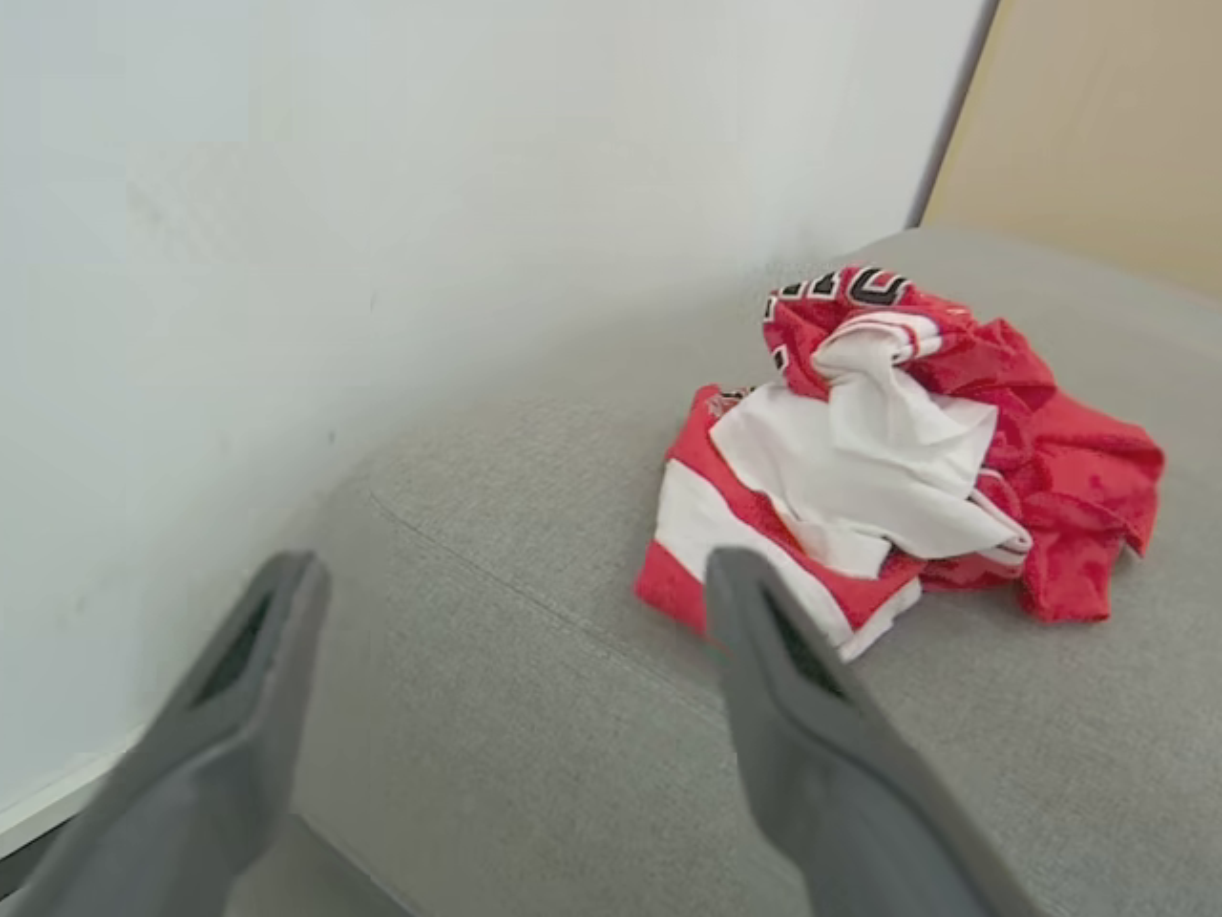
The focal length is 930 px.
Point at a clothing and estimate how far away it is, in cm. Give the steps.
Position in the image: (904, 469)
Edge pixels: (691, 407), (1107, 584)
Size in the image = sqrt((1107 - 691)**2 + (584 - 407)**2) = 452 px
Physical size ~ 20.7 cm
Depth = focal length * physical size / size in the image = 930 * 20.7 / 452 = 42.6 cm
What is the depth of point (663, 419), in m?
0.55
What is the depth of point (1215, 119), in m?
1.18
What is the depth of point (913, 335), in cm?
39.8
